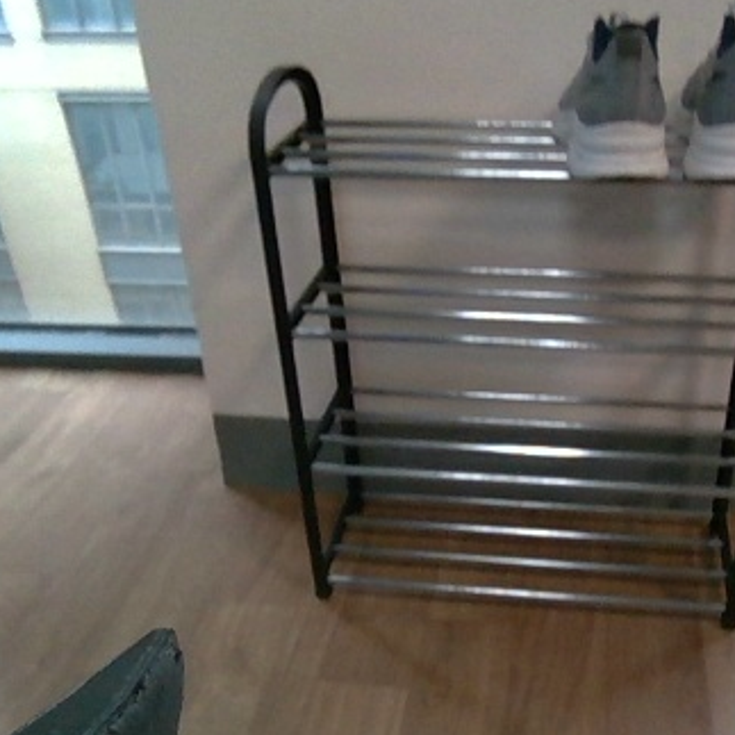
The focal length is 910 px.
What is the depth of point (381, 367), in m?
1.185
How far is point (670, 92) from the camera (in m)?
0.910
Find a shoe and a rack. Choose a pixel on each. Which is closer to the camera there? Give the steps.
Shoe: pixel (613, 105), depth: about 71.0 cm
Rack: pixel (476, 529), depth: about 112.6 cm
Depths: 71.0 < 112.6
Answer: shoe
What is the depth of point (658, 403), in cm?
116.5
